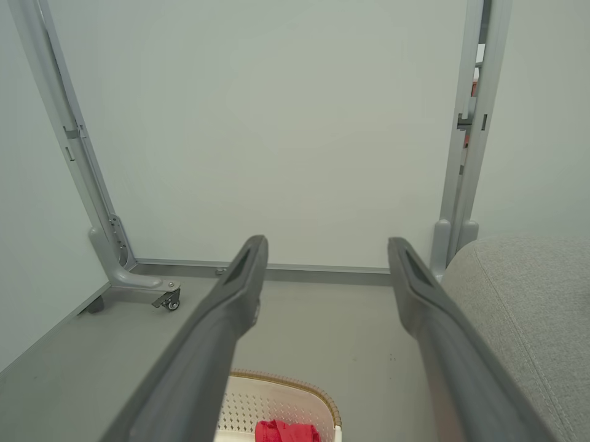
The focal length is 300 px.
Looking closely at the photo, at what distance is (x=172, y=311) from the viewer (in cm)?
86.3

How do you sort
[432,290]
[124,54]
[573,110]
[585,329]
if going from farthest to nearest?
[124,54], [573,110], [585,329], [432,290]

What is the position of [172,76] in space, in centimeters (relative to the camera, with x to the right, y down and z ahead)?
(-28.6, -33.9, 71.8)

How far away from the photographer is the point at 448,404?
59mm

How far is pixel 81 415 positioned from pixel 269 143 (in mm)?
693

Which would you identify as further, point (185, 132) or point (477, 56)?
point (185, 132)

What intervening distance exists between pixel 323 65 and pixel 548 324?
1.973ft

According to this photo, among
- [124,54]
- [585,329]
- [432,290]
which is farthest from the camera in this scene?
[124,54]

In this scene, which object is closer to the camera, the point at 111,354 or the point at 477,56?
the point at 477,56

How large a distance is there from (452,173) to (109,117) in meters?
0.867

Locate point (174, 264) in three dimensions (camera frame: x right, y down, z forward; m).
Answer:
(-0.375, 0.138, 0.973)

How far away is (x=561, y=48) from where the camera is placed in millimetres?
527

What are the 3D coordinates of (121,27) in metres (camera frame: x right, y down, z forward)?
(-0.392, -0.439, 0.689)

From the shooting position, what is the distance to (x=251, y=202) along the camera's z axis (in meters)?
0.822

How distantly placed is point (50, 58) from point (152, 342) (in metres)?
0.720

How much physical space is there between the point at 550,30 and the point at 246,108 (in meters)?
0.640

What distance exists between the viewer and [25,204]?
65.8 cm

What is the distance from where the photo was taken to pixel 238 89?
0.702 meters

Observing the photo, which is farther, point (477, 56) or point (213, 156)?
point (213, 156)

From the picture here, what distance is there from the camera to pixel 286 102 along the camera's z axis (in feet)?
2.269

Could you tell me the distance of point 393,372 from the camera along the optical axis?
614mm

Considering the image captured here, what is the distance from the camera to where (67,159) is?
741mm

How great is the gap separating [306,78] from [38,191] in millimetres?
638
